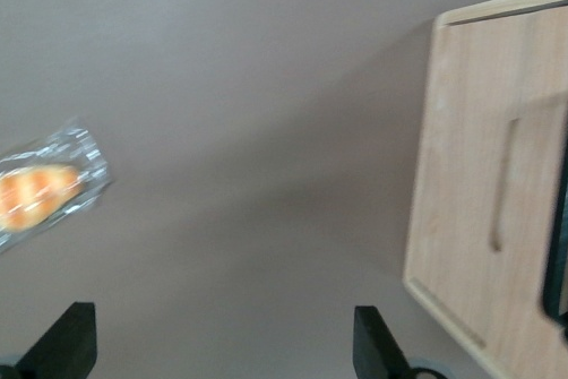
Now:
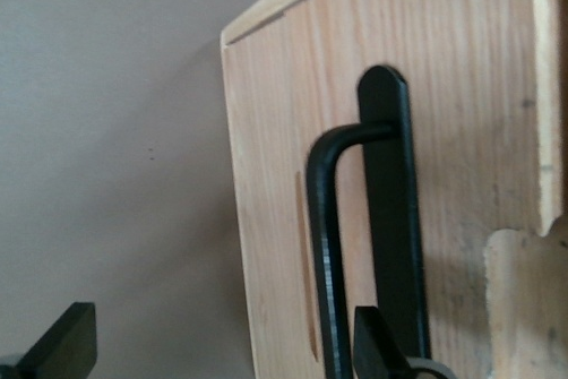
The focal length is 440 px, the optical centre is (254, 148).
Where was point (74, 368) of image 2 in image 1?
on the gripper
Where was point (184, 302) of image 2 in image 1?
[368, 209]
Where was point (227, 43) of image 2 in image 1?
[447, 24]
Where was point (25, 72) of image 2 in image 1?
[302, 22]
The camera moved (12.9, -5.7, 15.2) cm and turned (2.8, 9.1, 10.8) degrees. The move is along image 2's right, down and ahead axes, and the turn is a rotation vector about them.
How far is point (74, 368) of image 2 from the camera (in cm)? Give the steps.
Same point in image 1: it moves with the camera, so can't triangulate
Estimated depth: about 12.9 cm
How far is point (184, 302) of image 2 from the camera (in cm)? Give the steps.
Same point in image 1: (368, 209)
Lens distortion: small
Corrected for the turn = (368, 209) rotated by (-2.8, -9.1, -10.8) degrees = (308, 213)
Shift in x = 308 - 184 = 124 px
Pixels from centre = 308 - 254 = 54 px
Depth = (focal length * move right - pixels from centre * move ahead) / shift = (440 * 12.9 - 54 * 15.2) / 124 = (5676 - 820.8) / 124 = 4855.2 / 124 = 39.2 cm
